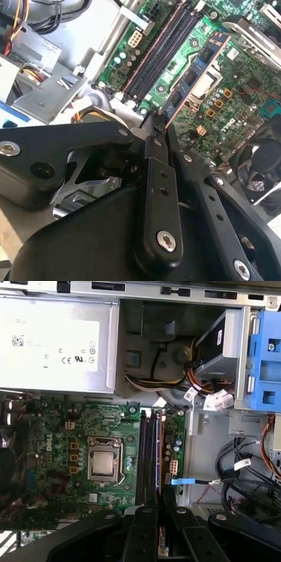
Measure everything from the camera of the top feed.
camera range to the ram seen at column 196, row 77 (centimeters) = 14.6
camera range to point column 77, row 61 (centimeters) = 33.5
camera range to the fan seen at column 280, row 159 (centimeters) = 25.4
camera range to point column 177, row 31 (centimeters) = 29.1
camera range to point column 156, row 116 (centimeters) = 15.9
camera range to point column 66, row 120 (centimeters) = 24.3
